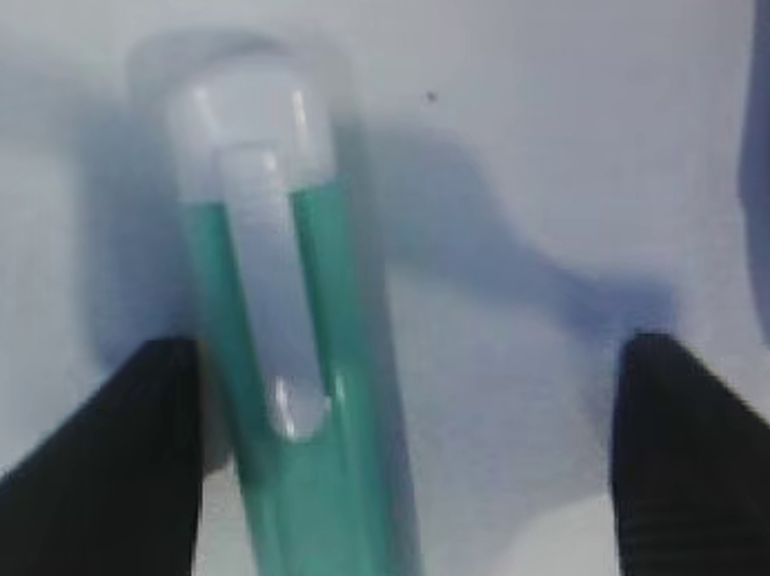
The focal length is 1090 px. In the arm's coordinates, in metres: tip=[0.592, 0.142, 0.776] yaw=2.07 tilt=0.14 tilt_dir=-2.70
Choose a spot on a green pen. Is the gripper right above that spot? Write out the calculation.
Green pen: pixel (310, 450)
Going straight down, the gripper lands at: (405, 415)
Gap right in the picture ~ -0.009 m
Gap up in the picture ~ -0.001 m
Picture right, in the arm's axes = (cos(yaw), sin(yaw)) = (cos(2.07), sin(2.07)) = (-0.479, 0.878)
Picture up, in the arm's axes = (-sin(yaw), cos(yaw)) = (-0.878, -0.479)
Move = gap right * picture right + gap up * picture up = -0.009 * (-0.479, 0.878) + (-0.001) * (-0.878, -0.479) = (0.005, -0.007) m
Target = tip + move = (0.592, 0.142) + (0.005, -0.007) = (0.597, 0.135) m
Distance to move = sqrt(0.005**2 + (-0.007)**2) = 0.009 m
Lined up (within 0.02 m)? 0.009 < 0.02, so yes
